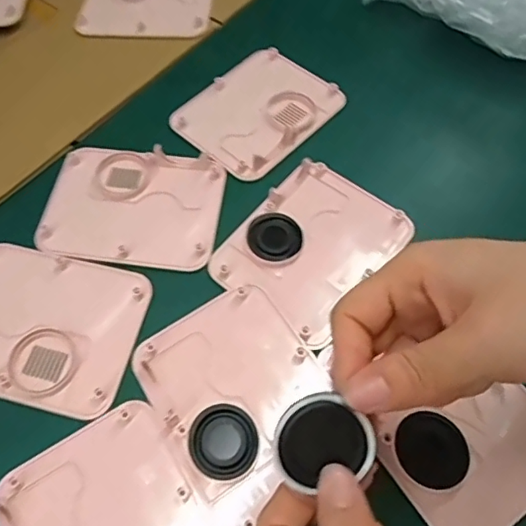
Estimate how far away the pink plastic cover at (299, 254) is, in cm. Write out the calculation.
Edges: (399, 209), (298, 334)
Real size ≈ 11.1 cm
Size in the image = sqrt((399 - 298)^2 + (334 - 209)^2) = 161 px
Focal length ≈ 530 px
Depth = focal length * real size / size in the image = 530 * 11.1 / 161 = 36.5 cm
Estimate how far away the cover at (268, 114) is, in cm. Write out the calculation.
Edges: (169, 124), (345, 96)
Real size ≈ 14.8 cm
Size in the image = sqrt((345 - 169)^2 + (124 - 96)^2) = 178 px
Depth = focal length * real size / size in the image = 530 * 14.8 / 178 = 44.1 cm
